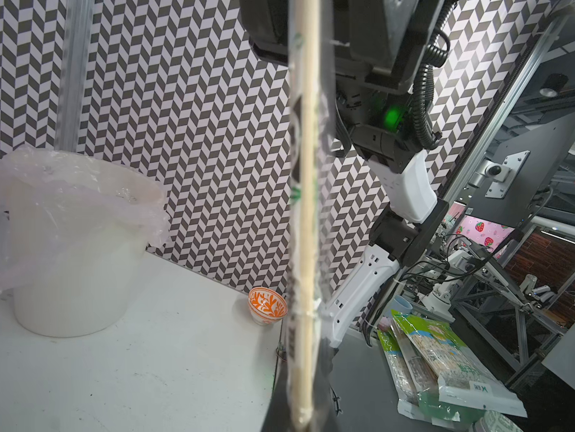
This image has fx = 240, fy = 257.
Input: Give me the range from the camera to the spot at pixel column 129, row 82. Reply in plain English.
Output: The spot at pixel column 129, row 82 sits about 62.9cm away.
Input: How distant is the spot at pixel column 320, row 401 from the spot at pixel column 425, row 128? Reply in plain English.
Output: About 24.3cm.
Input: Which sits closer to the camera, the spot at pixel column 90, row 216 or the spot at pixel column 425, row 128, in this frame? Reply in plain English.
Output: The spot at pixel column 425, row 128 is closer.
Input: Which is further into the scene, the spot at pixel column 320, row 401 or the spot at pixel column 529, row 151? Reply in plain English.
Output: The spot at pixel column 529, row 151 is more distant.
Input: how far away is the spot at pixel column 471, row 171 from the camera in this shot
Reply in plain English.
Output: That's 61.0cm.
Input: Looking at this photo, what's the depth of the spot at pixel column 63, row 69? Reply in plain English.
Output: The depth is 59.0cm.
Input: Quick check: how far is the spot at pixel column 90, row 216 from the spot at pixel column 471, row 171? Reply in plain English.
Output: Straight line: 77.9cm.
